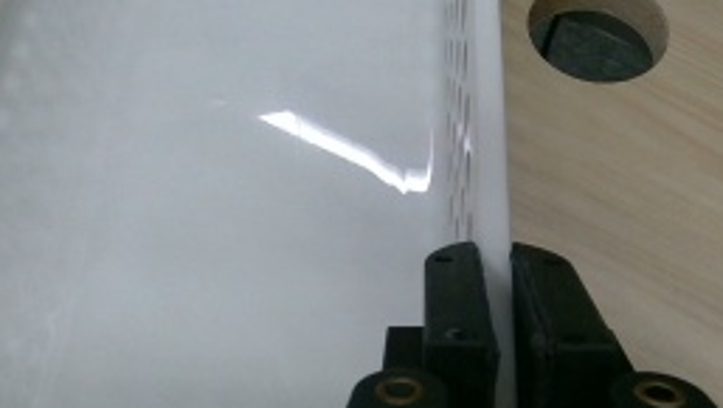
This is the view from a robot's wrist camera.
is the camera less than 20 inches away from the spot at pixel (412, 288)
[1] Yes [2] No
[1] Yes
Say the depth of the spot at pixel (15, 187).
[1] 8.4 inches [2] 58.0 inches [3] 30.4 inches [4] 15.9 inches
[1] 8.4 inches
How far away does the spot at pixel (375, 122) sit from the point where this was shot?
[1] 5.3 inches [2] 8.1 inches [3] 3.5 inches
[2] 8.1 inches
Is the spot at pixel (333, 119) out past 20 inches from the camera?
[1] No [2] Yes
[1] No
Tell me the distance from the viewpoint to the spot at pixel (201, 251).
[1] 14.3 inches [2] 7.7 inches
[2] 7.7 inches
